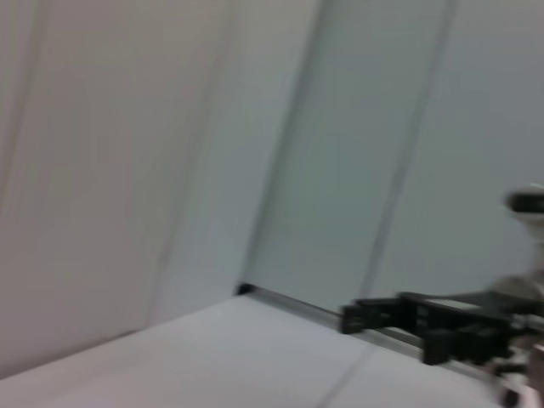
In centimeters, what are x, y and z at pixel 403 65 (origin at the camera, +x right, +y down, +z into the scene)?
(33.5, -34.6, 127.4)

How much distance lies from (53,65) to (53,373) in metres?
0.468

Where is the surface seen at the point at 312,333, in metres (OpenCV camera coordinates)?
(0.112, 0.310, 1.262)

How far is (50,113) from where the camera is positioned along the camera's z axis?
0.720 m

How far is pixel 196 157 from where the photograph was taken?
105.4 centimetres

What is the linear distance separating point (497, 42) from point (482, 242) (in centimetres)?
45.6

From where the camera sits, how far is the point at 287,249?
140.7 cm

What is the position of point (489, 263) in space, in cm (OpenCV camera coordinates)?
(51.0, 13.2, 119.7)

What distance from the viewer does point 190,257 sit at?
3.763 ft

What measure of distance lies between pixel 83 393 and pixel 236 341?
388mm

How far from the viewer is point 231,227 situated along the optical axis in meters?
1.279

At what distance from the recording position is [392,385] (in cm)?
105.7

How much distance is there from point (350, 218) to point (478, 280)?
33.2 centimetres

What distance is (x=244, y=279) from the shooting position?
57.73 inches

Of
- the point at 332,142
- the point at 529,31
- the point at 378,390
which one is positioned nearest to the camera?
the point at 378,390

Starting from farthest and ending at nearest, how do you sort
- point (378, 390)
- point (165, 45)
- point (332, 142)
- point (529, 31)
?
1. point (332, 142)
2. point (529, 31)
3. point (378, 390)
4. point (165, 45)

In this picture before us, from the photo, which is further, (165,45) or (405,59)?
(405,59)

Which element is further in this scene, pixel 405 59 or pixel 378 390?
pixel 405 59

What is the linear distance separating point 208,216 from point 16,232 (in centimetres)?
48.6

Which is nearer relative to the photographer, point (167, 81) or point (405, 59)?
point (167, 81)

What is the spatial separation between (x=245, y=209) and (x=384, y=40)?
546 mm

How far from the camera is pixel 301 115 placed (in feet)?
4.536

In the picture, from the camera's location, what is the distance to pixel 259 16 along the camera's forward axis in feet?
3.656
